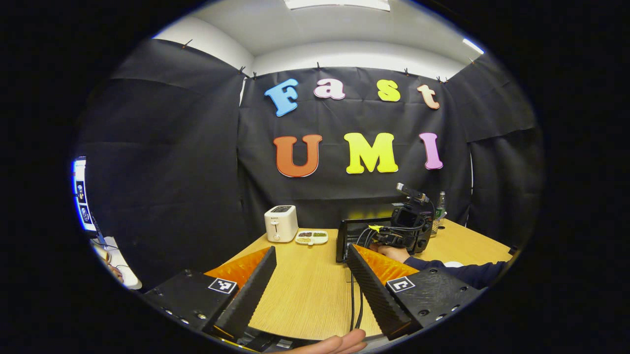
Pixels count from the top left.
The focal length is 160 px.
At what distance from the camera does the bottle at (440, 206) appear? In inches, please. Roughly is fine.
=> 23
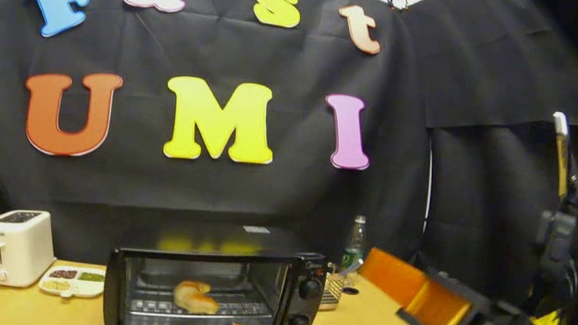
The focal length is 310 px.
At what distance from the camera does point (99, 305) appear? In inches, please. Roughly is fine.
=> 16
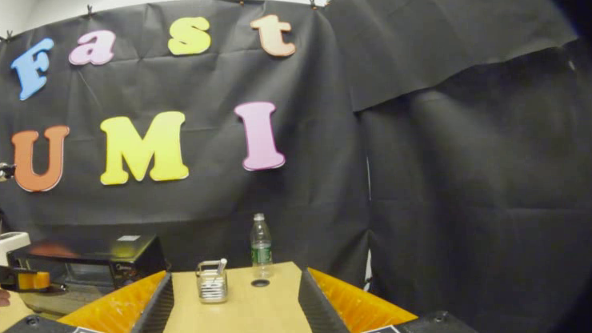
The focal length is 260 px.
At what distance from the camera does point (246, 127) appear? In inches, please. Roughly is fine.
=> 38
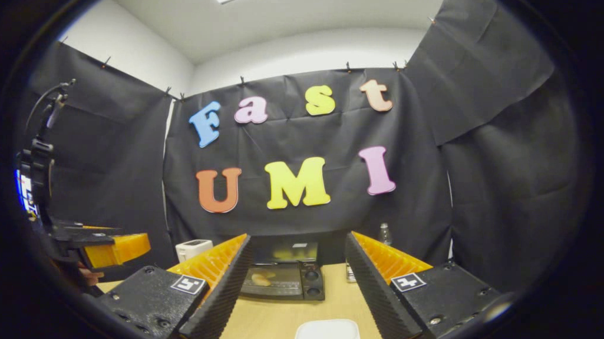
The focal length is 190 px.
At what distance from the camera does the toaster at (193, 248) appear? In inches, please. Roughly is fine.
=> 28
